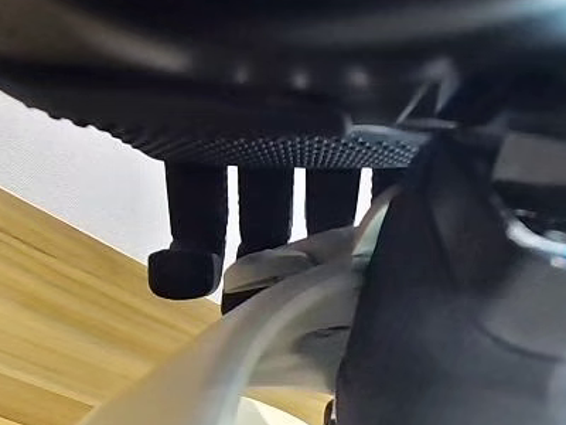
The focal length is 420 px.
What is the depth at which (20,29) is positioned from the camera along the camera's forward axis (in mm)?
51

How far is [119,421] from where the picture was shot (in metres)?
0.072

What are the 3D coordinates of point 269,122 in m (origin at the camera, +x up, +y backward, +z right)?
(0.013, -0.063, -0.002)

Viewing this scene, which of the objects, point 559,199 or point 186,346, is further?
point 186,346

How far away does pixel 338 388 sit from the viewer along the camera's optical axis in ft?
0.240

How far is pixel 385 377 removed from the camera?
0.059m

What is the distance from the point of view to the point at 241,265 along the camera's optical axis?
120 mm

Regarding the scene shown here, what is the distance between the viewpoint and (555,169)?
0.052 metres

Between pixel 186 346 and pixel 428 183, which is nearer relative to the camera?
pixel 428 183

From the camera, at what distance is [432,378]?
5.3 cm

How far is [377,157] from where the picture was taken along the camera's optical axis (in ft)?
0.253

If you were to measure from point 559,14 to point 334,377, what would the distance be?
0.072 meters

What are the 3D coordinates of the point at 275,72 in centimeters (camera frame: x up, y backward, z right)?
(1.7, -5.4, -0.1)

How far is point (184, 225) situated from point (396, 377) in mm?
84

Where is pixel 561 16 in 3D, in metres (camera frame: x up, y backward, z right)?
(0.022, -0.048, 0.031)

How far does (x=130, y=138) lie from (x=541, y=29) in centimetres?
6.0

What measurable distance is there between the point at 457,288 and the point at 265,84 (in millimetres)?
35

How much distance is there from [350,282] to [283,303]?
1.4cm

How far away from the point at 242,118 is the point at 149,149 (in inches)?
0.95

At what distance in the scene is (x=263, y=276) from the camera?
0.113 meters
